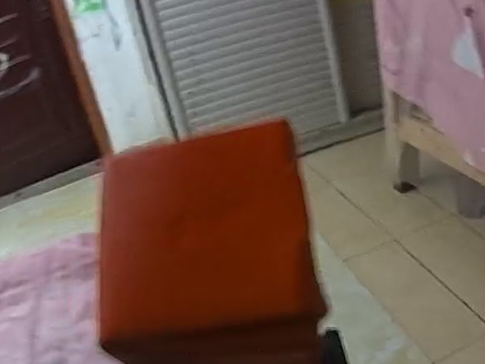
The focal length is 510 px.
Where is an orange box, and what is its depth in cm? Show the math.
Position in the image: (208, 275)
Endpoints: (97, 304), (314, 265)
Span in the image = √((314 - 97)² + (304 - 265)²) = 220 px
Physical span ≈ 2.7 cm
Depth = focal length × physical span / span in the image = 510 × 2.7 / 220 = 6.3 cm
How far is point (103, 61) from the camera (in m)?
2.39
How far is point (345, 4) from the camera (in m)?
2.07
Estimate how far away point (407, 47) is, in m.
1.47
